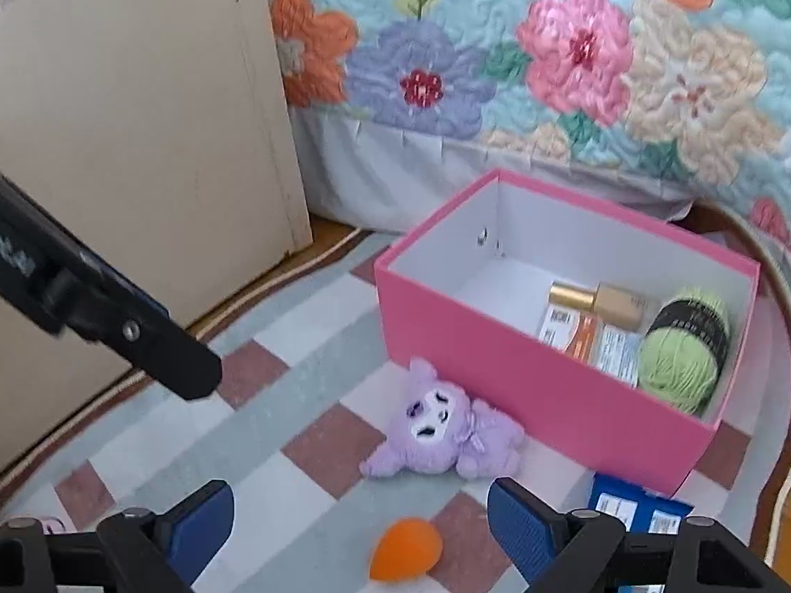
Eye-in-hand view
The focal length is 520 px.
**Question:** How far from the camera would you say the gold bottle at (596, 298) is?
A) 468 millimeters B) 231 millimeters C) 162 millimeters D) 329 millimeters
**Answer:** A

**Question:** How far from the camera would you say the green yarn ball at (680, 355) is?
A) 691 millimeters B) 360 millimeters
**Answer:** B

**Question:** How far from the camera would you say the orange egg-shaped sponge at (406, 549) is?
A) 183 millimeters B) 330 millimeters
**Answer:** B

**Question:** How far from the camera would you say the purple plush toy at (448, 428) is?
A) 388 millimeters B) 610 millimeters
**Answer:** A

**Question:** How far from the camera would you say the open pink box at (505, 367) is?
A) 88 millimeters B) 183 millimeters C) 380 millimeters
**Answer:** C

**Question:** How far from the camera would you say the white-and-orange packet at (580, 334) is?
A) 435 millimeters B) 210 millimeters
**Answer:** A

